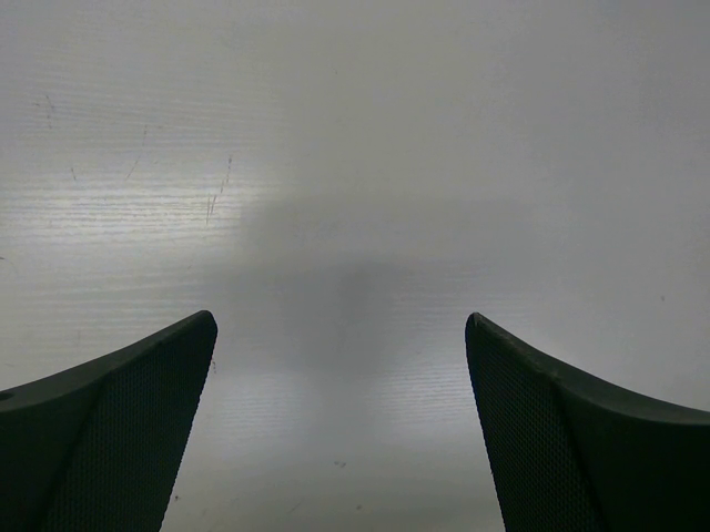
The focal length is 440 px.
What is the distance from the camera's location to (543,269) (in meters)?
0.342

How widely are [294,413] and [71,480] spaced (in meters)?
0.244

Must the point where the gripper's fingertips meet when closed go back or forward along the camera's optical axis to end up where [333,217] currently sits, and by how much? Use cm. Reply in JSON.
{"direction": "forward", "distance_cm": 15.2}

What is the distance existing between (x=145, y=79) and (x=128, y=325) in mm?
155

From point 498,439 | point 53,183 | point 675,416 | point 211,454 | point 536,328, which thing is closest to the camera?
point 675,416

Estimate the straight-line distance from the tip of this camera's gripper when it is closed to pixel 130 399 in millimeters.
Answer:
71

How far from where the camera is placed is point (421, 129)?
309 millimetres

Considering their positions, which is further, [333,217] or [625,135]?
[625,135]

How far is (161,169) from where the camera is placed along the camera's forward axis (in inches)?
10.81

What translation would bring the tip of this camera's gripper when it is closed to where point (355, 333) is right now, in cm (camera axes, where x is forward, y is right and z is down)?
(16.4, 0.6, 2.9)

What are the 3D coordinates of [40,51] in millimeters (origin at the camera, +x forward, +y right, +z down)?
(254, -185, -129)

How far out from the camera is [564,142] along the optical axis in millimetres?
335

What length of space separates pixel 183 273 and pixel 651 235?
0.371m

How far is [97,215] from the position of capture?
0.269 meters

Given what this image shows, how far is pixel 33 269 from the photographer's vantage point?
265 mm

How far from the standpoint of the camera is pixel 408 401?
0.329 metres

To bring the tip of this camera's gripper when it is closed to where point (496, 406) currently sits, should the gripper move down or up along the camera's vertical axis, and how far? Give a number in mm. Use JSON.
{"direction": "down", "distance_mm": 20}

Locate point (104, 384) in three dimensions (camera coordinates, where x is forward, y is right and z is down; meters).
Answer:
(0.086, -0.050, 0.023)

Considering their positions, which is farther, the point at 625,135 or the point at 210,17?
the point at 625,135

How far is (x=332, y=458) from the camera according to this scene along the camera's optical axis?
12.59 inches

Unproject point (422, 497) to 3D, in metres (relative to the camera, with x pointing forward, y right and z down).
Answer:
(0.340, 0.053, 0.178)

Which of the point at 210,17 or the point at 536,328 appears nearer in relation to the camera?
the point at 210,17

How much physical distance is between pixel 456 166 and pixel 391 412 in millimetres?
189

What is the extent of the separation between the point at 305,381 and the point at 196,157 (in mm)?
168

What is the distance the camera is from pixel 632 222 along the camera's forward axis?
35.7 cm

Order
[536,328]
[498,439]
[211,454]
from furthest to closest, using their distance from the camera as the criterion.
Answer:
1. [536,328]
2. [211,454]
3. [498,439]

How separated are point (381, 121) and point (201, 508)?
11.73 inches
